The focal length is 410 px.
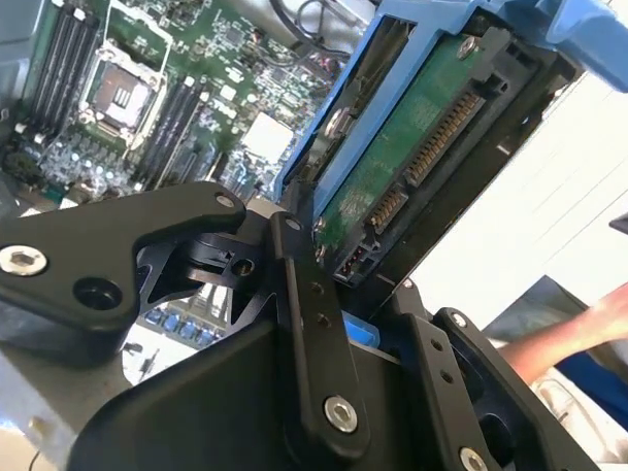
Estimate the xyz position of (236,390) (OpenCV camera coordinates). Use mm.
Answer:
(-13, 26, 69)

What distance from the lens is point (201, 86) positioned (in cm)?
44.8

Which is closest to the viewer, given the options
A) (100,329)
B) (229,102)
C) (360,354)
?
(100,329)

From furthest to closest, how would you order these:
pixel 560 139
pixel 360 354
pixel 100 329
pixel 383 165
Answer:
pixel 560 139
pixel 383 165
pixel 360 354
pixel 100 329

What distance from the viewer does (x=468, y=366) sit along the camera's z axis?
10.9cm

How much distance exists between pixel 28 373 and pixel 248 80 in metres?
0.434

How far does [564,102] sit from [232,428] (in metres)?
0.561

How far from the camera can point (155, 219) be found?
89 millimetres

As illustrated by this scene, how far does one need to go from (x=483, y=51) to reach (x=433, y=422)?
0.081m

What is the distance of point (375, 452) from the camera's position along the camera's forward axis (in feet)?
0.233

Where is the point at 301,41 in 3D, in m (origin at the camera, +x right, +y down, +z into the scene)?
(-0.013, -0.206, 0.430)

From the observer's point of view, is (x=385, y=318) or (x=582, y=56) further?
(x=385, y=318)

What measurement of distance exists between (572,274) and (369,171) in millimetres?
813

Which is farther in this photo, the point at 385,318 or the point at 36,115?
the point at 36,115

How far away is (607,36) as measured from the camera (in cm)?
7.5

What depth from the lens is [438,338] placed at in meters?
0.101

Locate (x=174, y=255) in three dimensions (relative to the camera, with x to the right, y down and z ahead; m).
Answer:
(-0.035, 0.005, 0.102)

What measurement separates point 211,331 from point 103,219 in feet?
1.374

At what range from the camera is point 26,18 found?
1.278 ft

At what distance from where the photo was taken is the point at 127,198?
90 mm

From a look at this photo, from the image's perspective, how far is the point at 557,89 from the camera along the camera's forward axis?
0.290 feet

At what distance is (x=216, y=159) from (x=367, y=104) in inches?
14.84

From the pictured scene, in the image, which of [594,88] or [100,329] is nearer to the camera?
[100,329]
